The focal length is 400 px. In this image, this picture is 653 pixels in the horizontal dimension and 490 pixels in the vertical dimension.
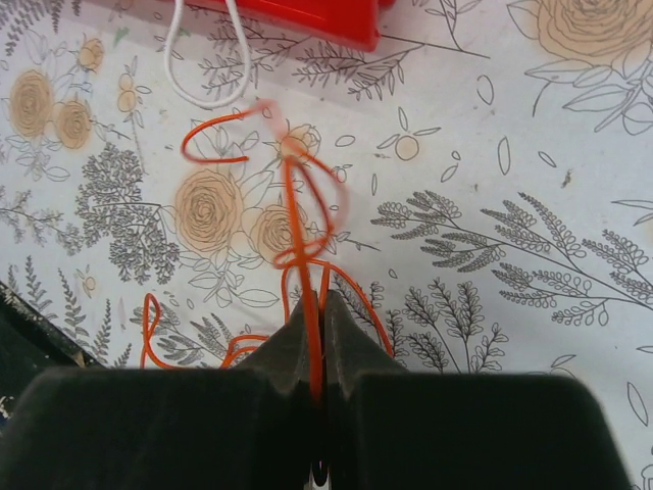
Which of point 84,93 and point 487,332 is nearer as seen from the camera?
point 487,332

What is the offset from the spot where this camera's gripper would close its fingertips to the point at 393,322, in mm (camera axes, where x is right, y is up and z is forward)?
(27, -9, 8)

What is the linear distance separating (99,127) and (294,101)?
11.9 cm

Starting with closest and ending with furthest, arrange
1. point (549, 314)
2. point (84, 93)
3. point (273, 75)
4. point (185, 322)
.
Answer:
1. point (549, 314)
2. point (273, 75)
3. point (185, 322)
4. point (84, 93)

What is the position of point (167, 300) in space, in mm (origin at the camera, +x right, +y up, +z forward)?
(-80, -26, 202)

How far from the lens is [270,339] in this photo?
97mm

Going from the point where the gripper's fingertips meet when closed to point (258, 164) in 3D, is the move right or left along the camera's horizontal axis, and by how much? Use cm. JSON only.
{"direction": "left", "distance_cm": 2.9}

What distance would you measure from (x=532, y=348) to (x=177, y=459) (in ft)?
0.454

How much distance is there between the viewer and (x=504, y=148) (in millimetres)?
140

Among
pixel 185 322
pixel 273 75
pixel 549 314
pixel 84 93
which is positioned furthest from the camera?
pixel 84 93

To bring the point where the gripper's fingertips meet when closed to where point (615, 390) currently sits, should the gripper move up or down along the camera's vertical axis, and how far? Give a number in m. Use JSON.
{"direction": "down", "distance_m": 0.027}

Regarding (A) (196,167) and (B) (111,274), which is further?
(B) (111,274)

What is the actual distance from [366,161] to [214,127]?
0.253 feet

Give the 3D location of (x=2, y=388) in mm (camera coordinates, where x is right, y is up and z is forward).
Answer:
(-217, -93, 265)

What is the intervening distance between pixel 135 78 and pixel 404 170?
15.1 centimetres

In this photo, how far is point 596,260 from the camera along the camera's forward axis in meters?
0.131

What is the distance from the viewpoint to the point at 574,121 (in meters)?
0.131

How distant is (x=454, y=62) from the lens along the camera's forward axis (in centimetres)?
14.5

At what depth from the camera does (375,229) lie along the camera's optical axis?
15.9 centimetres

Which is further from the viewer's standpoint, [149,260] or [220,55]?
[149,260]

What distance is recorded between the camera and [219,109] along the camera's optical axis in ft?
0.610

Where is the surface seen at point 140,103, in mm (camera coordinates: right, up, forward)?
(-96, 75, 205)

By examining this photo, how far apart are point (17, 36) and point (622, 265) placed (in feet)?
1.091

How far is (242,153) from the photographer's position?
0.182m

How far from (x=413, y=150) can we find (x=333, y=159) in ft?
0.108

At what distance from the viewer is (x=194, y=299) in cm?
19.5

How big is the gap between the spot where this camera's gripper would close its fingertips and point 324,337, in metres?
0.050
